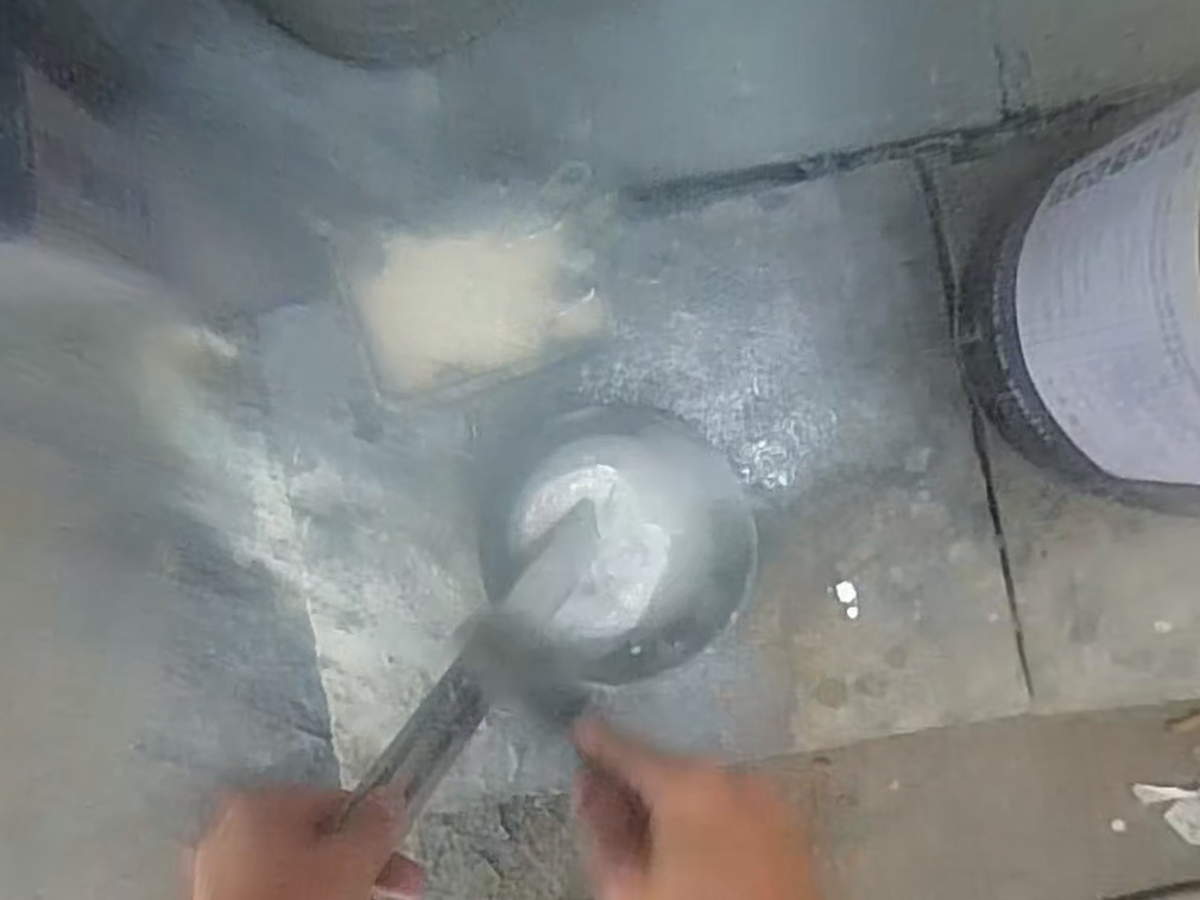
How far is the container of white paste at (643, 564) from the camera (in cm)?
55.5
